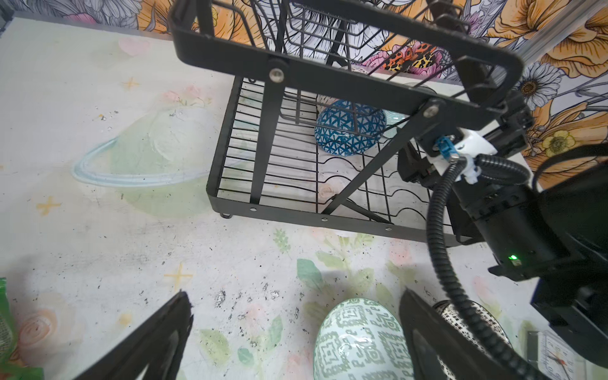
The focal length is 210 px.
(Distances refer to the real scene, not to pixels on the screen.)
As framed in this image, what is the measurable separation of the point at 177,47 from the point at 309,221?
0.779 feet

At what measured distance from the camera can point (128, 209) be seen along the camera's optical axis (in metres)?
0.290

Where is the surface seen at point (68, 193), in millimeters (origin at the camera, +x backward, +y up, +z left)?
(-282, -14, 301)

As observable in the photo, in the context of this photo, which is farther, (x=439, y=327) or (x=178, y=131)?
(x=178, y=131)

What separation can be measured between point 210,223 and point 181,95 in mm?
234

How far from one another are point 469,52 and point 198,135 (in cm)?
35.9

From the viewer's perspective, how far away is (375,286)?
32.6 cm

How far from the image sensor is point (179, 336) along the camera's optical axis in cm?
8.4

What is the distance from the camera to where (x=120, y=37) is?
41.3 cm

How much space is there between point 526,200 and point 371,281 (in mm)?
205

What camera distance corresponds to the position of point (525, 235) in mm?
195

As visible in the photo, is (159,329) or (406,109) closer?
(159,329)

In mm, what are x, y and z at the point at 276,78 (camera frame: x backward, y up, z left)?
(-120, 55, 11)

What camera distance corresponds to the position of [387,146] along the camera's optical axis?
0.164m

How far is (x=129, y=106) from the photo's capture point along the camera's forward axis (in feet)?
1.165

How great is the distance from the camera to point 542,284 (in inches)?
7.89

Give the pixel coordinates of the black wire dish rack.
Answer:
(296, 214)

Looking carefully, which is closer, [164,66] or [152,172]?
[152,172]
